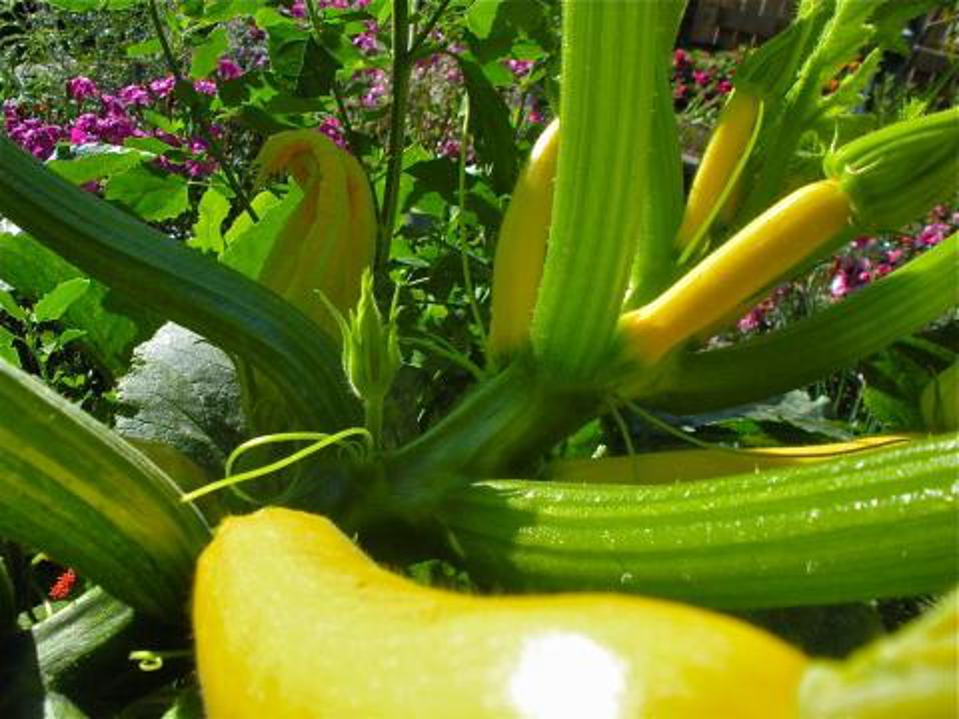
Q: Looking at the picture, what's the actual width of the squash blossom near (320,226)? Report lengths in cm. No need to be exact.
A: 5 centimeters
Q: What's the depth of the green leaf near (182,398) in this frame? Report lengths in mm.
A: 1082 millimeters
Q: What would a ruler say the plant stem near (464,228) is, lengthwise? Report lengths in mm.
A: 134 millimeters
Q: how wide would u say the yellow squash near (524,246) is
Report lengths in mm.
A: 25 millimeters
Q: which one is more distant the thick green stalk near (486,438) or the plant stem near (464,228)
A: The plant stem
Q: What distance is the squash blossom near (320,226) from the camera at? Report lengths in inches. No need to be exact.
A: 43 inches
